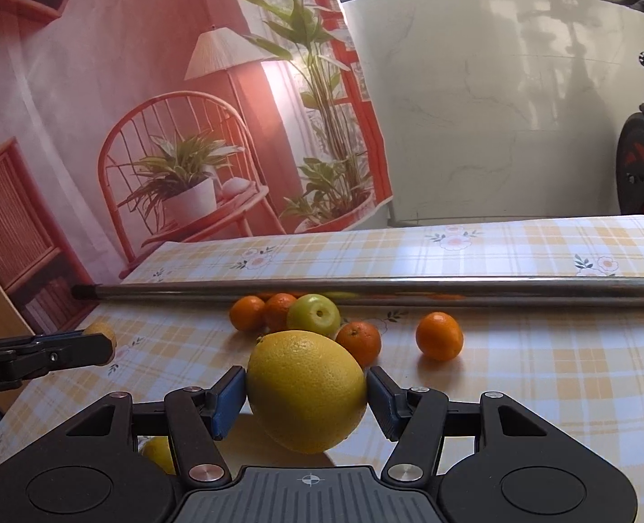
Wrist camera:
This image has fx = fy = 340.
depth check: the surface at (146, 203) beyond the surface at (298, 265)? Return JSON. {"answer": true}
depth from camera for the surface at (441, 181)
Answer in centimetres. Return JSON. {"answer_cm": 130.8}
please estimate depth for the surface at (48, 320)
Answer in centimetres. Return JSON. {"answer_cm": 59.8}
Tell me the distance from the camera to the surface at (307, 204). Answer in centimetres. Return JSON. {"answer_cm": 103.4}
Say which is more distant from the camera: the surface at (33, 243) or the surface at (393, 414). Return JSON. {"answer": "surface at (33, 243)"}
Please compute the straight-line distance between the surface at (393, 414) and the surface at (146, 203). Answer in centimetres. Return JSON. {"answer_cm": 79.3}
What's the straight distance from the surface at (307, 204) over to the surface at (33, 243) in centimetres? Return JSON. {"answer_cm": 77.5}
